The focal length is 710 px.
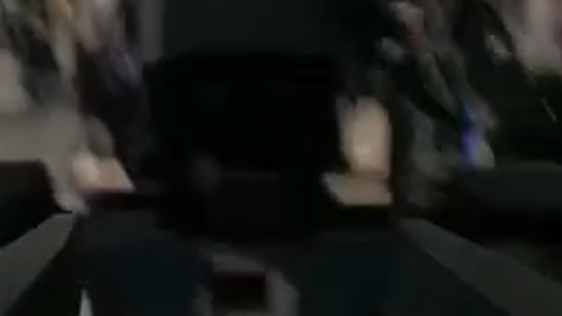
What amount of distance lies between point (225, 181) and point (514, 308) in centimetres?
12.6

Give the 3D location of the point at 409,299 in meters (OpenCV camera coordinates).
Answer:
(0.018, 0.020, 0.105)

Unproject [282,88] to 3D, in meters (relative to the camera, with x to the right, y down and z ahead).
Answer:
(-0.001, -0.019, 0.193)

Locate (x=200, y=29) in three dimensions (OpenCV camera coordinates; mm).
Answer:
(-20, -32, 174)

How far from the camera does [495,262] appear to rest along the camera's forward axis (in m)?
0.094

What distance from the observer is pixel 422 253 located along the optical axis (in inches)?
3.91

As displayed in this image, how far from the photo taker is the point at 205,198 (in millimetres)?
199

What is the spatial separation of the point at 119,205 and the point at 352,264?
6.5 cm

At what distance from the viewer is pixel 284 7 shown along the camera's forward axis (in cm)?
17.4

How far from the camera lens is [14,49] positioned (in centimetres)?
482.0

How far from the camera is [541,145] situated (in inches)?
74.12

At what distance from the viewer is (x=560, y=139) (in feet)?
5.998

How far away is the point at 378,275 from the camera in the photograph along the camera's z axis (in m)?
0.191

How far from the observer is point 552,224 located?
199mm

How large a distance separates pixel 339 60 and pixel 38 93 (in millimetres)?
5180
